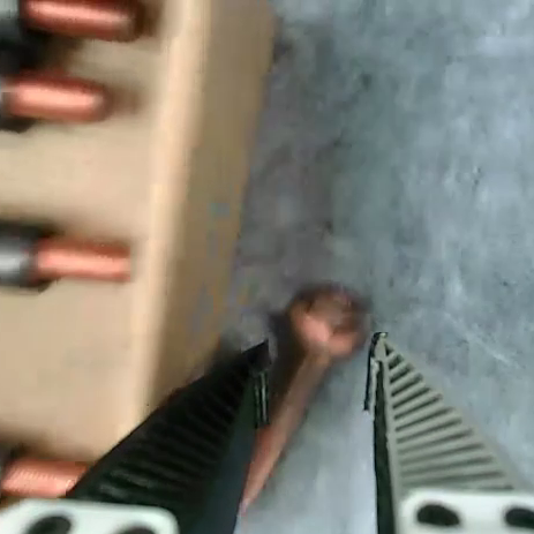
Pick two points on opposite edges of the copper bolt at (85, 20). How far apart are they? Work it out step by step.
Physical span ≈ 2.1 cm
Edges: (25, 20), (140, 20)
Apparent span = 140 - 25 = 115 px
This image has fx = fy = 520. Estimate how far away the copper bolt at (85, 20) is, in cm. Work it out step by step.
Distance from the camera = focal length · physical span / apparent span = 520 · 2.1 / 115 = 9.5 cm
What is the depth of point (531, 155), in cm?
10.4
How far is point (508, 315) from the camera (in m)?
0.12
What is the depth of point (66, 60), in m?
0.11
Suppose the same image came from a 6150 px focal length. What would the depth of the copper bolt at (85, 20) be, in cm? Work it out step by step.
Distance from the camera = focal length · physical span / apparent span = 6150 · 2.1 / 115 = 112.3 cm
